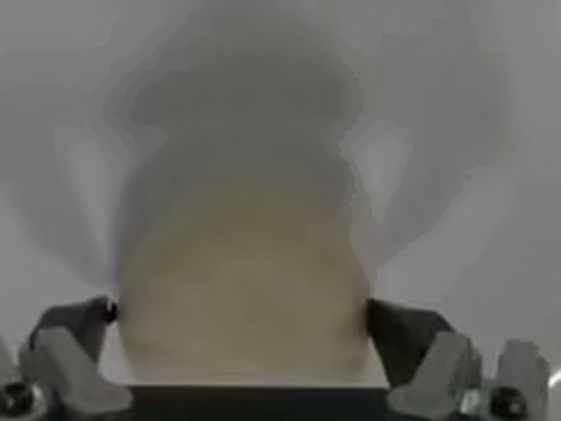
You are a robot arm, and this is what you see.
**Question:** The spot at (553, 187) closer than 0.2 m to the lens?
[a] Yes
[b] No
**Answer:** b

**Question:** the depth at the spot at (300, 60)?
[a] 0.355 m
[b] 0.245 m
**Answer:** b

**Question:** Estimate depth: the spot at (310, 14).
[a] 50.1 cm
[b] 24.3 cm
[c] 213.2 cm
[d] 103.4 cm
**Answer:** b

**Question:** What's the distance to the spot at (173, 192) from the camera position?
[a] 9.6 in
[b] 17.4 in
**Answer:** a

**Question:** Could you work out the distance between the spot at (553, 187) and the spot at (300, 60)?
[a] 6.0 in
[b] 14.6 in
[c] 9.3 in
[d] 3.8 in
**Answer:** d

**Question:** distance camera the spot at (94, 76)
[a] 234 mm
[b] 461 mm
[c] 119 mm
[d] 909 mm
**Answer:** a

